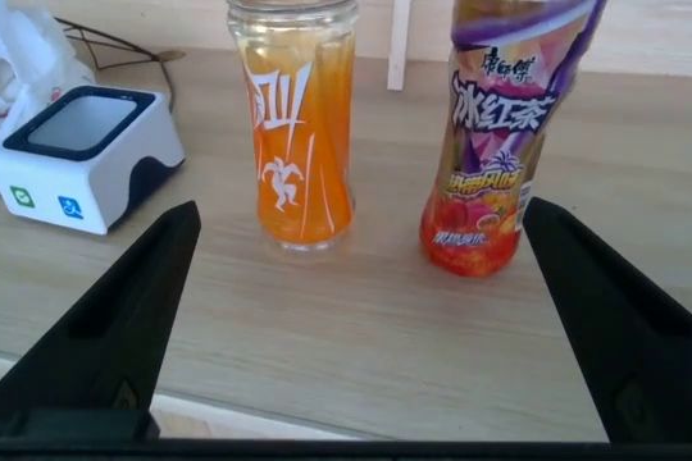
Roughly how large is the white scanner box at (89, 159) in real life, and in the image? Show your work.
Physical size: about 14.7 cm
Endpoints: (16, 214), (166, 103)
Size in pixels = sqrt((166 - 16)^2 + (214 - 103)^2) = 187 px
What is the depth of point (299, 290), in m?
0.28
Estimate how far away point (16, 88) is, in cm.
51.7
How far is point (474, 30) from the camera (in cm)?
18.7
